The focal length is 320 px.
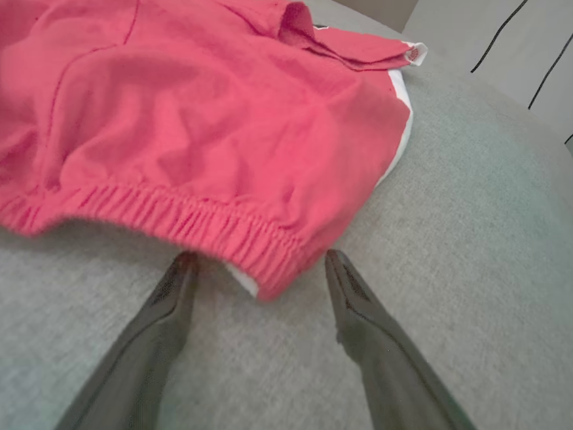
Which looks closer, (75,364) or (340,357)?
(75,364)

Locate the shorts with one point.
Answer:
(135, 116)

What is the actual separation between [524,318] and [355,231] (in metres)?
0.099

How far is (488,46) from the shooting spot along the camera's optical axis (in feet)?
2.690

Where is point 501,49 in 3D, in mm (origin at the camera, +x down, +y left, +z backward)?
(-400, -519, -822)

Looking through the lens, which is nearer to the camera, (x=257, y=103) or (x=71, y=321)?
(x=71, y=321)

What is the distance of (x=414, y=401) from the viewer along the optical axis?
6.1cm

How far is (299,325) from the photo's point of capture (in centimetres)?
10.5

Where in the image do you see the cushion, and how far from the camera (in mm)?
[495,248], 191 mm

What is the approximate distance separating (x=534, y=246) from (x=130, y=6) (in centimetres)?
27.2

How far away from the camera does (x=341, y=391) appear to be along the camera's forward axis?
0.098 m

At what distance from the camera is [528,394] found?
0.132 metres

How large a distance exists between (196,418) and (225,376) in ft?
0.042

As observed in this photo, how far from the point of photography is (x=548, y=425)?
126 millimetres

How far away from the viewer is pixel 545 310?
0.173 m

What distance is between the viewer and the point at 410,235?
0.161 metres

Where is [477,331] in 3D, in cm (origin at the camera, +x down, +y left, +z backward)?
(5.1, -8.4, -14.3)

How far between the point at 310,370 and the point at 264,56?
16.1cm

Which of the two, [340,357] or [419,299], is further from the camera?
[419,299]
